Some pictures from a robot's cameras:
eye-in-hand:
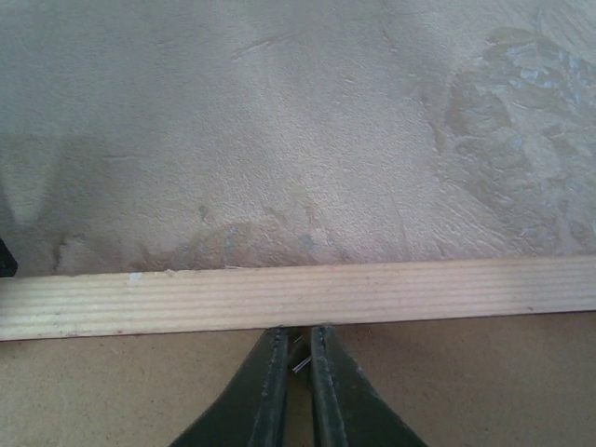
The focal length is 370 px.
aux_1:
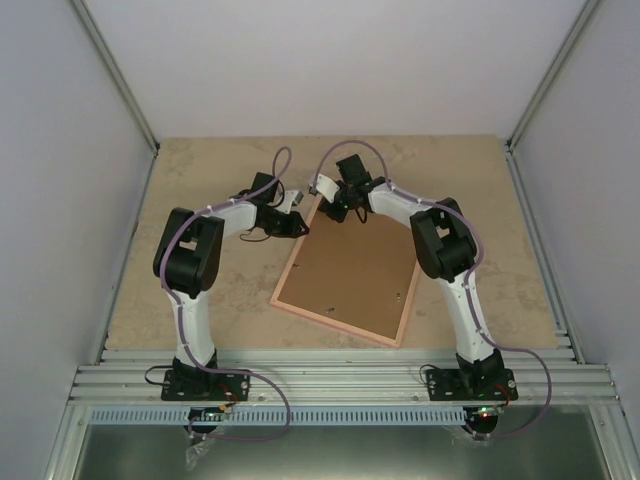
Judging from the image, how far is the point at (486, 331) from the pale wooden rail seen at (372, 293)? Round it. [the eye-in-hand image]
That's roughly 0.05 metres.
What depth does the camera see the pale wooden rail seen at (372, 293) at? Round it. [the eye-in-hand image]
Around 0.09 metres.
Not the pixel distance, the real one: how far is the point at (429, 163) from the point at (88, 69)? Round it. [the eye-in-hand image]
Just about 0.13 metres.
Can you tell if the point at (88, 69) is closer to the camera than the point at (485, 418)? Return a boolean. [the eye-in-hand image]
false
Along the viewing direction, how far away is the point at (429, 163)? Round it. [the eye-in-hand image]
0.13 metres or so.
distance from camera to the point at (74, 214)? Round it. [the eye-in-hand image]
The point at (74, 214) sits about 0.11 metres away.
